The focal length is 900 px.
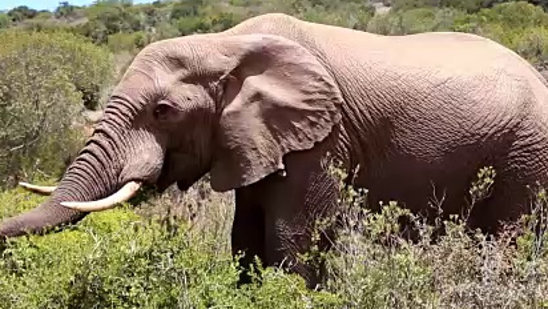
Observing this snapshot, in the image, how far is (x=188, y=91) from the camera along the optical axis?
5.98 m

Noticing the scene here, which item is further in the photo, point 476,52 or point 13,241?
point 476,52

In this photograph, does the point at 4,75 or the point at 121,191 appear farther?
the point at 4,75

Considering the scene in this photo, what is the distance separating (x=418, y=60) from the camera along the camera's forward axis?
6.51m

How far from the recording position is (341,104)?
20.2 ft

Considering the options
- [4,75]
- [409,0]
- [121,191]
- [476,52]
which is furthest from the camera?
[409,0]

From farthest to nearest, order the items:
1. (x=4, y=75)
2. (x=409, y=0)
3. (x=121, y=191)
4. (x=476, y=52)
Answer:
(x=409, y=0) → (x=4, y=75) → (x=476, y=52) → (x=121, y=191)

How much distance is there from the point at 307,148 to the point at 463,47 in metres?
1.76

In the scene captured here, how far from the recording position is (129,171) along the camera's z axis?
5758 mm

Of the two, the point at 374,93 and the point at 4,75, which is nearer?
the point at 374,93

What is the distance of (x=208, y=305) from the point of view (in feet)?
16.1

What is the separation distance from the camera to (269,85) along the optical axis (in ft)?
19.9

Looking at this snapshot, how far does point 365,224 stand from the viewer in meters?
5.44

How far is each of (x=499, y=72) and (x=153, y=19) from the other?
4888 cm

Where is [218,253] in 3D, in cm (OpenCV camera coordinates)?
(-41, 74, 674)

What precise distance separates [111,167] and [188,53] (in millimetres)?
919

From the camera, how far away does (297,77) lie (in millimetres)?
6052

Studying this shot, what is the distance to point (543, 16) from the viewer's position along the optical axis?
108 ft

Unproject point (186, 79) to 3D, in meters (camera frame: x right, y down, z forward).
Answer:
(-0.58, -0.50, 6.00)

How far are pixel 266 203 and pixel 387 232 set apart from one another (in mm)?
1408

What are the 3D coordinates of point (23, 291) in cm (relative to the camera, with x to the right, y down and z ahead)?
(-137, 74, 486)

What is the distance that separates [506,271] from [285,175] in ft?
5.29

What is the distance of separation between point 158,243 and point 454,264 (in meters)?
1.76
